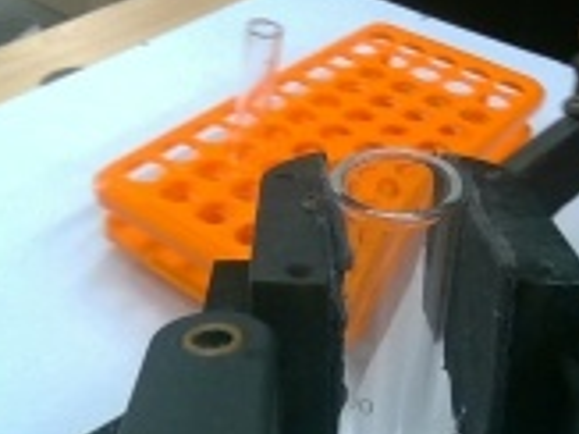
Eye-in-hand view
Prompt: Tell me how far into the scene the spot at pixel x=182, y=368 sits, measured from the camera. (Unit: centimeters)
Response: 7 cm.

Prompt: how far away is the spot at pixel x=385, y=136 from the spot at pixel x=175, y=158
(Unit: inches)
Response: My estimate is 4 in.

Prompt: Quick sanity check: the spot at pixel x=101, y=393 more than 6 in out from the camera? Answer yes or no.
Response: yes

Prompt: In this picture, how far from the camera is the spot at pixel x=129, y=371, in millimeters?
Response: Depth: 328 mm.

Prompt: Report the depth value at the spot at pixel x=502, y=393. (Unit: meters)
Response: Close to 0.08 m.

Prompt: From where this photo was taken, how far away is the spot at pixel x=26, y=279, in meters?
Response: Its depth is about 0.37 m.

